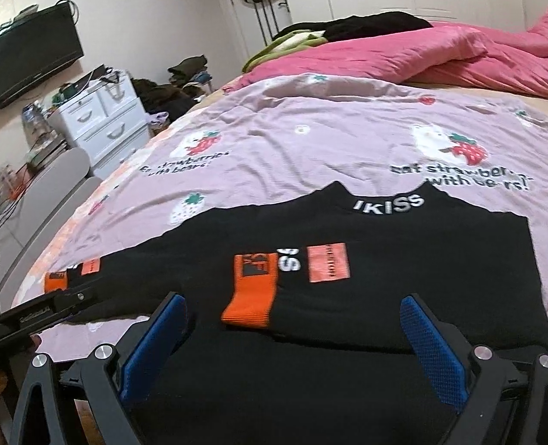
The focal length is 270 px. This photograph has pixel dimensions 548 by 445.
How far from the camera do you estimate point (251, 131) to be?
0.581 metres

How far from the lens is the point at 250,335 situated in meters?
0.230

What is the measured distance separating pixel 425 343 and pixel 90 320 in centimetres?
40.2

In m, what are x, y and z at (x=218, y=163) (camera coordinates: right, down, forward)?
(-0.115, -0.120, 0.522)

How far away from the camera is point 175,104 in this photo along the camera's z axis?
5.316 ft

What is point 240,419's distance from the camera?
0.543 feet

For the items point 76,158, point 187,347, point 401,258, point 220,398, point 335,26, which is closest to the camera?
point 220,398

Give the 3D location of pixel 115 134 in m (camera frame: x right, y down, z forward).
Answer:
(-0.966, -0.528, 1.333)

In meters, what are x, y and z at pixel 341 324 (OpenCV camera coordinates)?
(0.058, 0.090, 0.216)

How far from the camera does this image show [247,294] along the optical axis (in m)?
0.266

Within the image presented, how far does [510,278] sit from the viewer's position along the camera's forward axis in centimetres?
18.3

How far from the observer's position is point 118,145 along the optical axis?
53.81 inches

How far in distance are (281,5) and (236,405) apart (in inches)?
132.18

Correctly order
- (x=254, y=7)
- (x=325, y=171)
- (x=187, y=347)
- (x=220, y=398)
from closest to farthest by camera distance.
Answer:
(x=220, y=398) → (x=187, y=347) → (x=325, y=171) → (x=254, y=7)

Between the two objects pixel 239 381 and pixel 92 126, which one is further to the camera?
pixel 92 126

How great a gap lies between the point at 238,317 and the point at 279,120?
47.5 centimetres

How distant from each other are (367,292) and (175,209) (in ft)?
1.134

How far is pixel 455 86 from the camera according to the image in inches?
25.23

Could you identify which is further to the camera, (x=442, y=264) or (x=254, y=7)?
(x=254, y=7)

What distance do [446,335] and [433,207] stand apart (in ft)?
0.865

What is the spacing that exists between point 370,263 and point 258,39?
3419 mm

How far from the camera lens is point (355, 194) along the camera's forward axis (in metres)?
0.360
